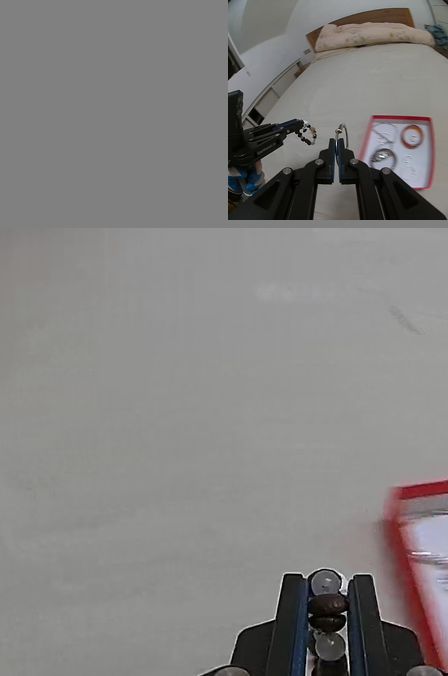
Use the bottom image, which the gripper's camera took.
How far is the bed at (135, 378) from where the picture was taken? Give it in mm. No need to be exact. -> The depth is 494 millimeters.
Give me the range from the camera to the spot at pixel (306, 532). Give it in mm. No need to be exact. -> It's about 339 millimeters away.
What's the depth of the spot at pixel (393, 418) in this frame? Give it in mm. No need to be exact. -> Close to 418 millimeters.
